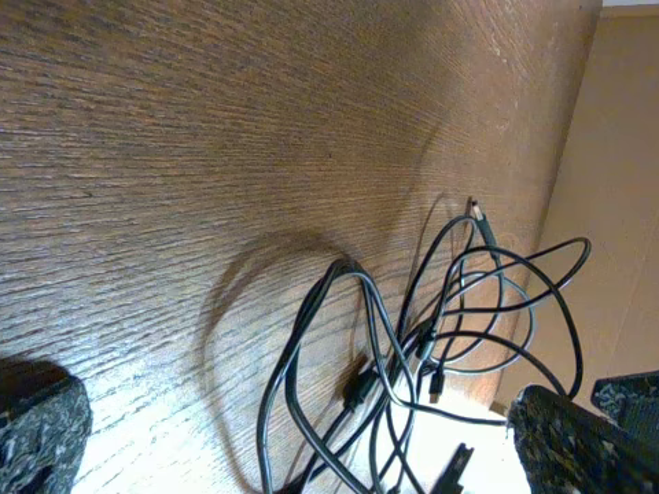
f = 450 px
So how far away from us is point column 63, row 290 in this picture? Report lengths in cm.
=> That's 8.7 cm.
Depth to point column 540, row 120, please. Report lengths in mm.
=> 539 mm.
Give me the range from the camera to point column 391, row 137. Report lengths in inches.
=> 7.8 in.
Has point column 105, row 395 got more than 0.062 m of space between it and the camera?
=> yes
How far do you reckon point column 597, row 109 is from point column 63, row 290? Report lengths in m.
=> Looks like 1.011 m.
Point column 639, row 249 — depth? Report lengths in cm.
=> Approximately 84.0 cm.
